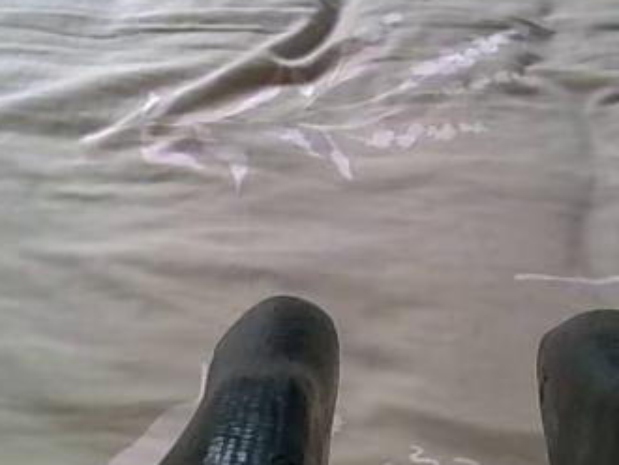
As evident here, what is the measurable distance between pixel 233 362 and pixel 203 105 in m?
0.34

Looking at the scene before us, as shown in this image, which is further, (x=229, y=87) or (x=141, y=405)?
(x=229, y=87)

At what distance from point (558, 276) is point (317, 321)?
24.3 centimetres

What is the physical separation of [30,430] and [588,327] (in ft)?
0.87

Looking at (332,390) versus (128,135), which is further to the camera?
(128,135)

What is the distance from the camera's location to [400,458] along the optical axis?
272 mm

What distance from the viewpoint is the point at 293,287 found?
1.072 feet

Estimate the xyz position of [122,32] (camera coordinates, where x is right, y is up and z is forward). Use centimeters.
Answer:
(-10.5, 11.2, 44.9)

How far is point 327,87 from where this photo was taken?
407 mm

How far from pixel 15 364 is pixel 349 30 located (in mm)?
250

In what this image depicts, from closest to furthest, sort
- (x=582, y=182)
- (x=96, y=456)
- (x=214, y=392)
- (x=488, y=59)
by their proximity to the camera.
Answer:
(x=214, y=392), (x=96, y=456), (x=582, y=182), (x=488, y=59)

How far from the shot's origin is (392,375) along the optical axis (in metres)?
0.29

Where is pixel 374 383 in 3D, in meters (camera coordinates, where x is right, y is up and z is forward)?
(0.025, -0.060, 0.291)

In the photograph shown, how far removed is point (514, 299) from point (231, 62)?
8.28 inches

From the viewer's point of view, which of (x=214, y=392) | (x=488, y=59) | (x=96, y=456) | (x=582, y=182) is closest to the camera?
(x=214, y=392)

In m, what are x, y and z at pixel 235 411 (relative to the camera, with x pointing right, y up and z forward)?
(-0.007, -0.016, 0.069)

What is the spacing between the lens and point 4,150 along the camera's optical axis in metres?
0.40

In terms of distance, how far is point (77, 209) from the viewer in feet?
1.22

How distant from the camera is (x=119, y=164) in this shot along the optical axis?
15.20 inches

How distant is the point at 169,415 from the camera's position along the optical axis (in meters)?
0.30

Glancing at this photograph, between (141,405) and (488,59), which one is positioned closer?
(141,405)

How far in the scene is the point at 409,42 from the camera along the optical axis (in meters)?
0.42

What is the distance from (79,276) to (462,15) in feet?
0.83
